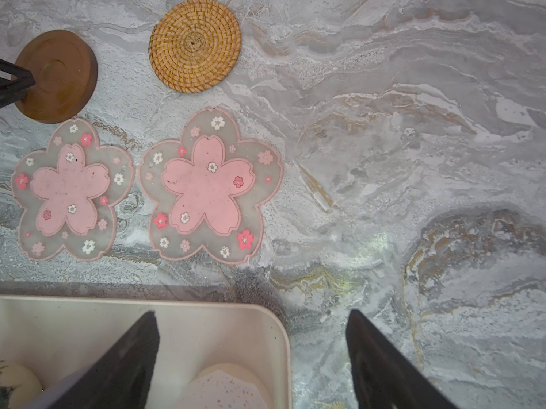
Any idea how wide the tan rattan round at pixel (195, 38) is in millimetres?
106
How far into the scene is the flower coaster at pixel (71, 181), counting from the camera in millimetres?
280
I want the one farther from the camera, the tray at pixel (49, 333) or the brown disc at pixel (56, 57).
brown disc
